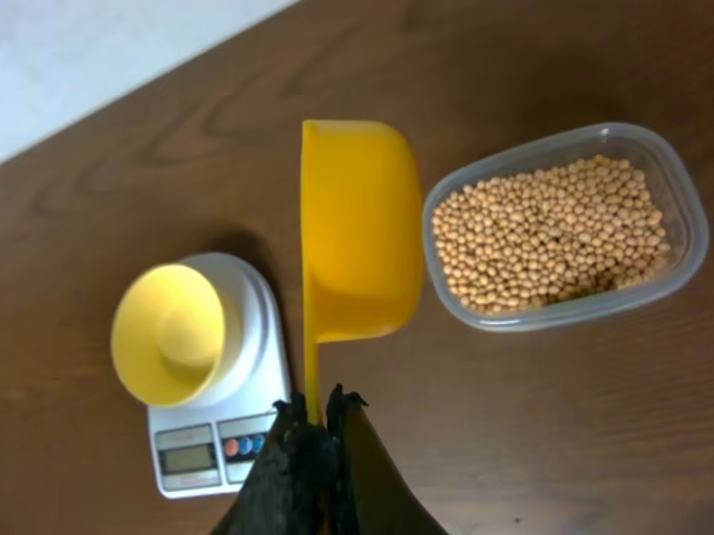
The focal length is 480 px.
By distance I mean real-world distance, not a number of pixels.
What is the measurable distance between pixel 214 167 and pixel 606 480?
0.444 m

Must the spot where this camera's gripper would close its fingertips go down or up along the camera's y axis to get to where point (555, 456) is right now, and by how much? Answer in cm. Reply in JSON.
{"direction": "down", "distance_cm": 10.1}

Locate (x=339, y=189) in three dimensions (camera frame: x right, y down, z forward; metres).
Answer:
(-0.004, -0.017, 0.105)

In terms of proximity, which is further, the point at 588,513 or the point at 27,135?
the point at 27,135

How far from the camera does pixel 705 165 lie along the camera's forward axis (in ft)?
1.215

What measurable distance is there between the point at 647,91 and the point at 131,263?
51.4 cm

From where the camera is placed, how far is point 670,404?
0.347m

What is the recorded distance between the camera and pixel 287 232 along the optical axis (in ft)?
1.533

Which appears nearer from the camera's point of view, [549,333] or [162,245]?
[549,333]

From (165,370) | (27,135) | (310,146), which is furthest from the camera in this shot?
(27,135)

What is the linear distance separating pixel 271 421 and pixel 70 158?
44.8cm

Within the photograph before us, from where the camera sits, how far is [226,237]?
490 mm

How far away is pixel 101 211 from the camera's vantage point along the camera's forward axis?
0.556 meters

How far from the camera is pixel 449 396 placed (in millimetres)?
391

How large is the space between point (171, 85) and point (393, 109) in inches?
11.17

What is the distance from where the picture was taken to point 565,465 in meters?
0.358

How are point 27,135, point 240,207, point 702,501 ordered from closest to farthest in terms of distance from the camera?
point 702,501, point 240,207, point 27,135

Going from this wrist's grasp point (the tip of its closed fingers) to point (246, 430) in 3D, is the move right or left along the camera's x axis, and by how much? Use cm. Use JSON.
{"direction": "left", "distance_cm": 8.8}

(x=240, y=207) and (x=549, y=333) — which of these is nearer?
(x=549, y=333)

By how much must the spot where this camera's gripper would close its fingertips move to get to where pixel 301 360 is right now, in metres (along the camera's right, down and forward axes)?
(-0.041, 0.049, 0.339)

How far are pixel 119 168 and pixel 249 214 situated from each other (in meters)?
0.204

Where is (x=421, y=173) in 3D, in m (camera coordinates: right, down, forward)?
(0.056, -0.084, 0.437)

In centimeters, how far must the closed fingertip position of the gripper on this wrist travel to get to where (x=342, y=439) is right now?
1.8

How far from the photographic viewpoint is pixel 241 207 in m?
0.491

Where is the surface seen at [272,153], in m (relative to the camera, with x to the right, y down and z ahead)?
(-0.087, -0.117, 0.492)

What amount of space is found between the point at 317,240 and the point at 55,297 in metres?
0.580

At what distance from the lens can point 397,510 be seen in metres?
0.062
